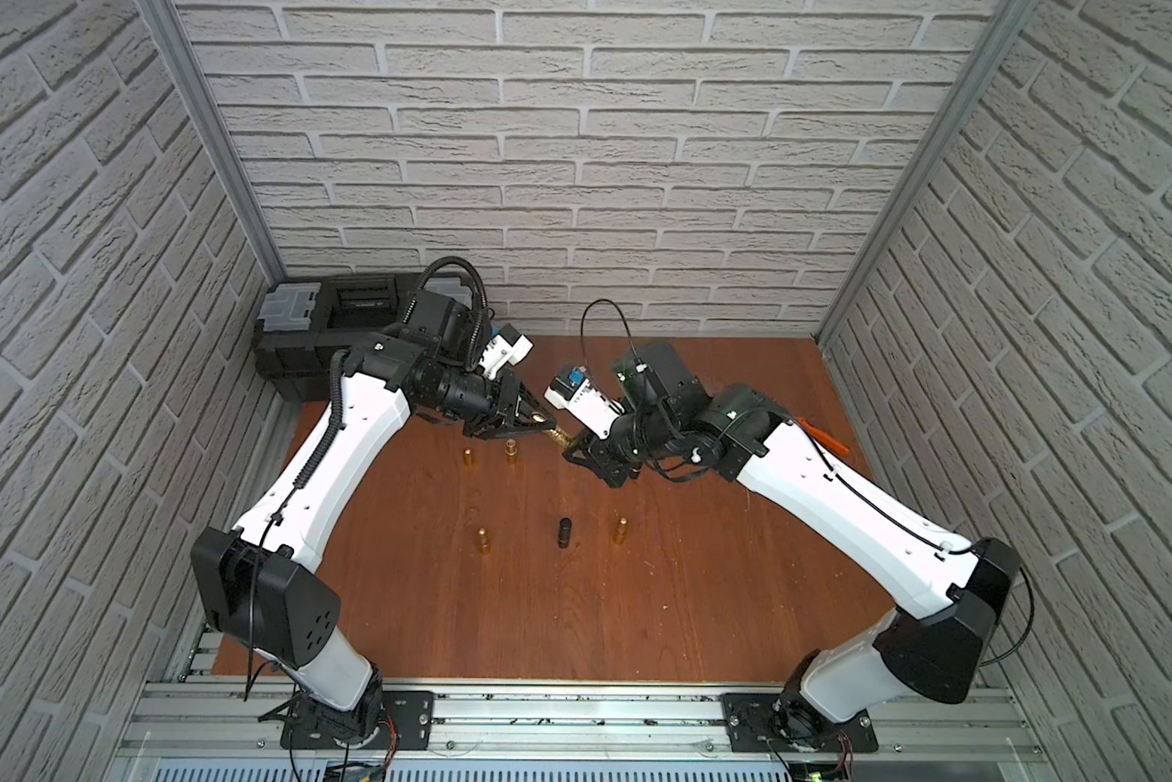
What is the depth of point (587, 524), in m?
0.95
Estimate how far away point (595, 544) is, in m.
0.93
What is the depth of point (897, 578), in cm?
44.3
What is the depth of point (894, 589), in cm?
45.0
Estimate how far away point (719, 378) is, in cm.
115.7
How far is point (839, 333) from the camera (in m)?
1.23
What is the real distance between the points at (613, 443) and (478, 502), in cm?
41.6
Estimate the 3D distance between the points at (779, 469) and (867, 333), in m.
0.81
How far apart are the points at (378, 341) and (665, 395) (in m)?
0.29
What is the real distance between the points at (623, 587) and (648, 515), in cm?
13.8
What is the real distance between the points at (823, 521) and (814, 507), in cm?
1.7
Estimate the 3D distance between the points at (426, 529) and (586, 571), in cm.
28.1
